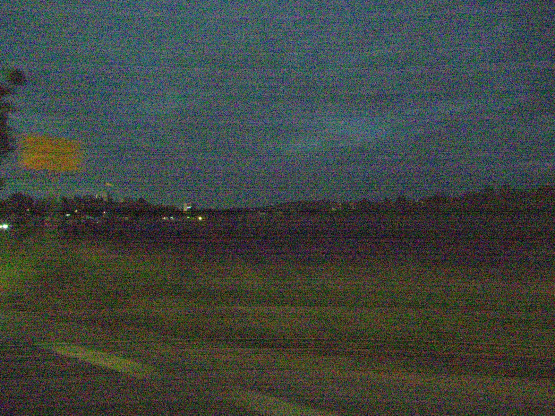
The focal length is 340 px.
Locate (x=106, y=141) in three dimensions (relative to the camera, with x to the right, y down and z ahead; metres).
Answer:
(-3.42, -1.26, 6.79)

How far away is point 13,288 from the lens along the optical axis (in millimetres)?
5677

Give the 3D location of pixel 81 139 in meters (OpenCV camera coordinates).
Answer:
(-3.87, -1.29, 6.72)

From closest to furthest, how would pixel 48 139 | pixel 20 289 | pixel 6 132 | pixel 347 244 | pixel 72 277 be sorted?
pixel 72 277, pixel 20 289, pixel 48 139, pixel 6 132, pixel 347 244

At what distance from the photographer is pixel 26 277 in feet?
18.6

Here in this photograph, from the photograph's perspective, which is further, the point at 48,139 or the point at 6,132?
the point at 6,132

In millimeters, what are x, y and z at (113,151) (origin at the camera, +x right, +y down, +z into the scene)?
(-3311, -1100, 6890)

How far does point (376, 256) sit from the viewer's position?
16.0m

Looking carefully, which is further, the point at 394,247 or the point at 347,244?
the point at 347,244

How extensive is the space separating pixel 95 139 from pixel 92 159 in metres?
0.39

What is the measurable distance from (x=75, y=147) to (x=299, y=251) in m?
15.0

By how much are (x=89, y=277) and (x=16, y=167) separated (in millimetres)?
2554

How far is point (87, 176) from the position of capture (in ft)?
21.9

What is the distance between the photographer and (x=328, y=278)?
1099cm

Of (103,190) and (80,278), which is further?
(103,190)

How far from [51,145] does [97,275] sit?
2818 millimetres

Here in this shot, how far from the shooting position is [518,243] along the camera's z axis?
61.0 feet

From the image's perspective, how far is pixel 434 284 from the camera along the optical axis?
983 centimetres

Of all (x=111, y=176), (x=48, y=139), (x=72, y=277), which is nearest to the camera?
(x=72, y=277)

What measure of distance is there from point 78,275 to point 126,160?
2561 millimetres

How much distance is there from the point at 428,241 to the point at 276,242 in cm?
1118

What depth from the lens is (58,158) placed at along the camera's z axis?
644 cm

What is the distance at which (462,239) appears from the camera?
24.4 meters
